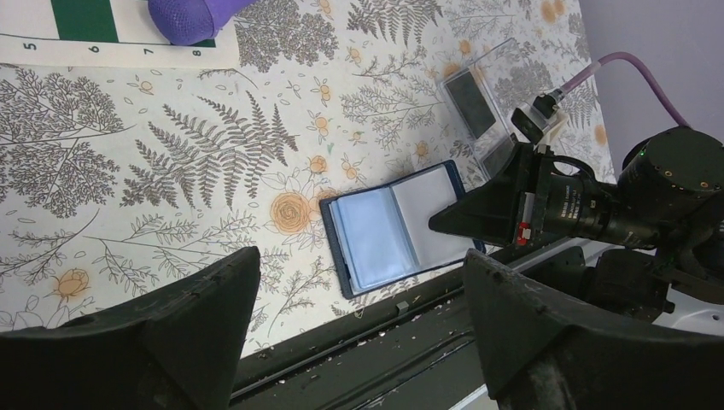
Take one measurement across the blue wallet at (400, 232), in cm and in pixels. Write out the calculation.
Actual span ≈ 10.2 cm
Opposite edges: (384, 185), (415, 274)
Span in the image = √((415 − 384)² + (274 − 185)²) = 94 px
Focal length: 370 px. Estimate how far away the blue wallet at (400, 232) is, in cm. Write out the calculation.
Depth = focal length × actual span / span in the image = 370 × 10.2 / 94 = 40.1 cm
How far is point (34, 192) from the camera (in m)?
0.256
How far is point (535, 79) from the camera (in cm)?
58.0
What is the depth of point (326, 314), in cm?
36.2
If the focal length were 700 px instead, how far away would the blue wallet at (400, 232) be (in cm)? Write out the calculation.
Depth = focal length × actual span / span in the image = 700 × 10.2 / 94 = 76.0 cm
